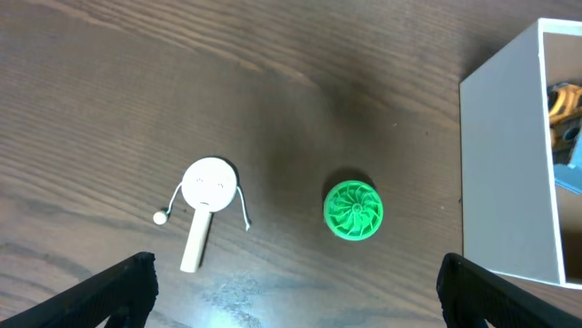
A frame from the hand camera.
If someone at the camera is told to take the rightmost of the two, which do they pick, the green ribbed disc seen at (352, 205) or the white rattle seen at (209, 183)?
The green ribbed disc
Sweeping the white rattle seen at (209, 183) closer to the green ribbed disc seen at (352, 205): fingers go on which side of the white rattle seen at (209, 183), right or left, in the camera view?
Left
